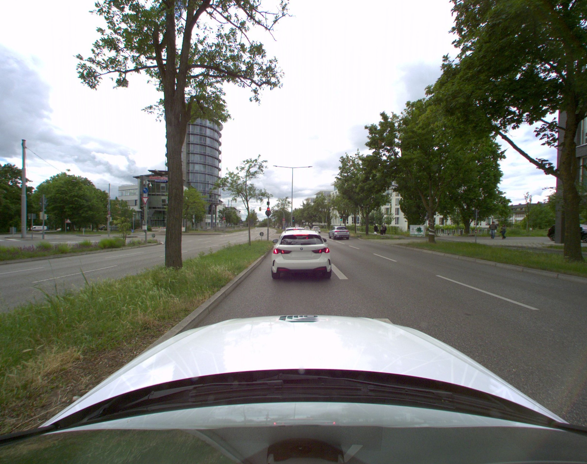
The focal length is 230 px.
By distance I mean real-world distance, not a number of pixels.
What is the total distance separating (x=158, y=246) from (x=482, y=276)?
24.1 m

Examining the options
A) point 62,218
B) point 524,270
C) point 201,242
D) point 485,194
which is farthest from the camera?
point 62,218

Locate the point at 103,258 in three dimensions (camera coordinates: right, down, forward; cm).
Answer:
(-1039, 143, 1293)

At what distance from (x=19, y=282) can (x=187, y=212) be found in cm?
5092

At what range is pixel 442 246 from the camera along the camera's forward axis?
1368 centimetres

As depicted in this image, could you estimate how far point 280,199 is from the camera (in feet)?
255

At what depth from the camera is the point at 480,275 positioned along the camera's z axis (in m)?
7.07

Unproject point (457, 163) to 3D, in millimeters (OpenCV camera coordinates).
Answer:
(10462, -4302, 14792)

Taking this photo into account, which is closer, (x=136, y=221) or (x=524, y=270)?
(x=524, y=270)

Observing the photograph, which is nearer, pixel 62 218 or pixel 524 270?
pixel 524 270

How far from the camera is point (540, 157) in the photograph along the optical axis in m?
8.94

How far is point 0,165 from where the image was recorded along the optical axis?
56935mm

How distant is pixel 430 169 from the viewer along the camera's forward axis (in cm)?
1619

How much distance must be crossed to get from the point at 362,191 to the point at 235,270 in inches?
588

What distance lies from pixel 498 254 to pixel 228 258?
1126cm

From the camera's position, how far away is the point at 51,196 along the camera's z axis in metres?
45.4

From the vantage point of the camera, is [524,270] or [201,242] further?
[201,242]

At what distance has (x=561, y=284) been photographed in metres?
5.92

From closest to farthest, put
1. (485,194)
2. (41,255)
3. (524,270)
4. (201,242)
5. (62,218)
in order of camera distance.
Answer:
(524,270) → (41,255) → (201,242) → (485,194) → (62,218)

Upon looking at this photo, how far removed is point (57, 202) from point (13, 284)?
191ft

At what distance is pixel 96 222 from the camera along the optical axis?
4994 centimetres

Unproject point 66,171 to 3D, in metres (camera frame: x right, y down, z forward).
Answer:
(-49.98, -13.27, 51.64)

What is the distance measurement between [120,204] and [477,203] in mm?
62988
